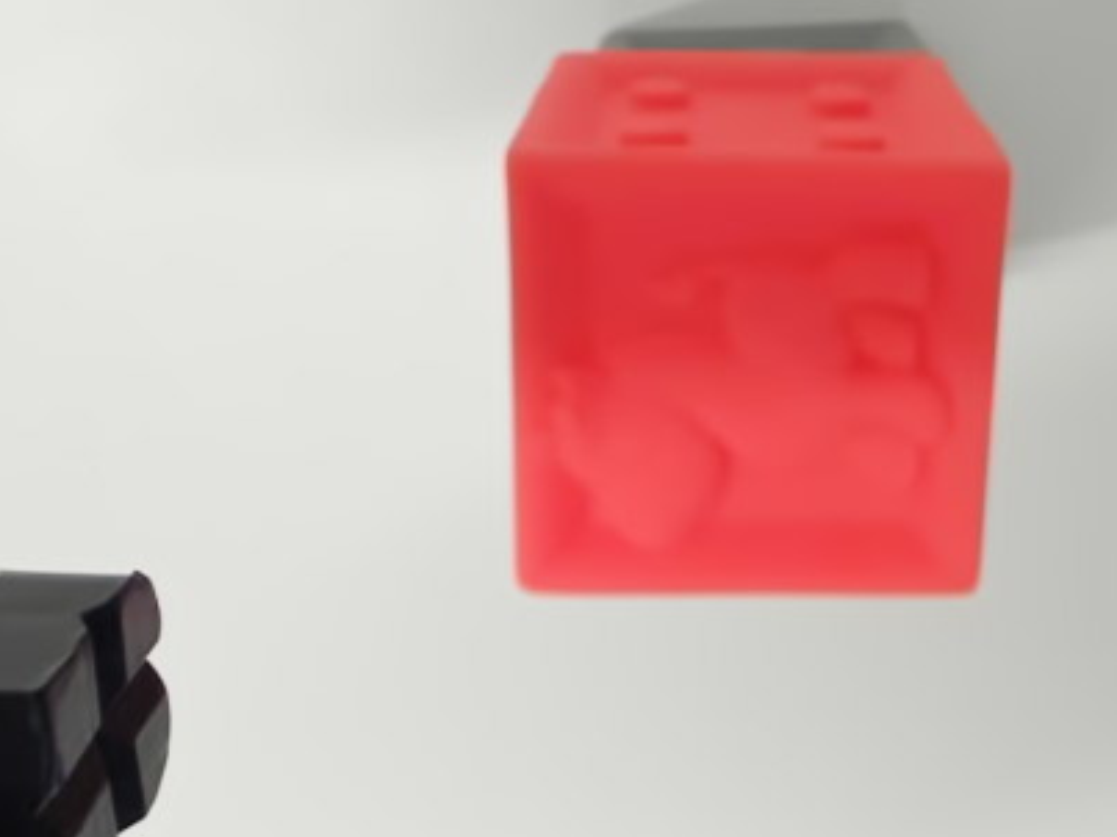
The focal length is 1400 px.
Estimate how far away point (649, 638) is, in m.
0.285
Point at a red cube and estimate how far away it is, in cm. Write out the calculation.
Location: (760, 236)
Opposite edges: (516, 321), (996, 321)
Size in the image = 996 - 516 = 480 px
True size ≈ 5.2 cm
Distance = focal length · true size / size in the image = 1400 · 5.2 / 480 = 15.2 cm
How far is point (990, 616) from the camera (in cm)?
28.2
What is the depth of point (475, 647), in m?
0.286
